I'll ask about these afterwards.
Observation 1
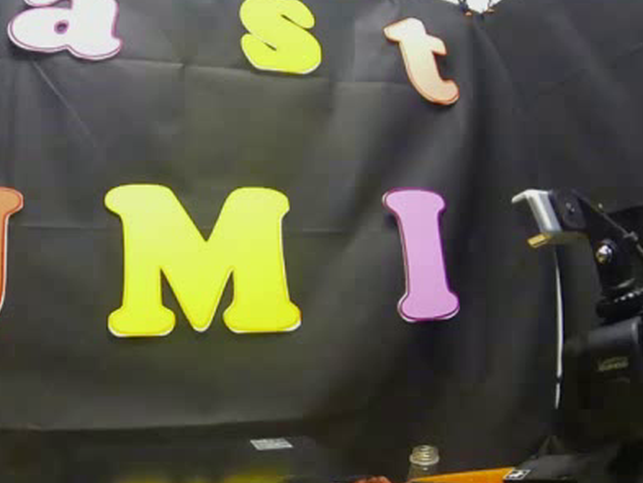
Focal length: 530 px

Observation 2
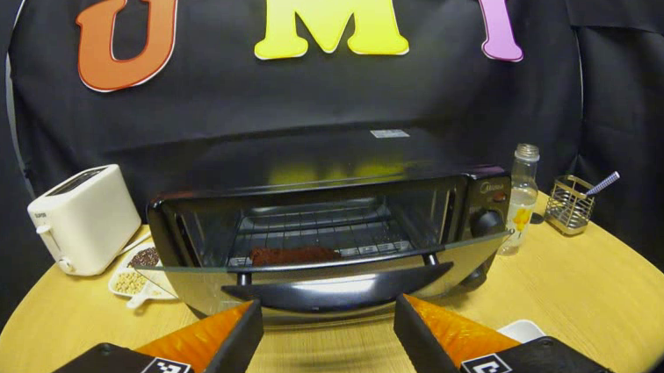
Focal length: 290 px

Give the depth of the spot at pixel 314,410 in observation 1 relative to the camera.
845 mm
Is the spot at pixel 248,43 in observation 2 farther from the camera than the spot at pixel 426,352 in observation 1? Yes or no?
no
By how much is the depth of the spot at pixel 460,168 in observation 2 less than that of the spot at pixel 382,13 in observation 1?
991 mm
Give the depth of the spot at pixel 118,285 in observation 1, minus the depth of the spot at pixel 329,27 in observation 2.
294 mm
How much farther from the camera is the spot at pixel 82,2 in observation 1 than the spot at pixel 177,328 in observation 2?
612 mm
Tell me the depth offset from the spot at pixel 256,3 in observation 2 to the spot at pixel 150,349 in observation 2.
-352 mm
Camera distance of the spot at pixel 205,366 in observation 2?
72 mm
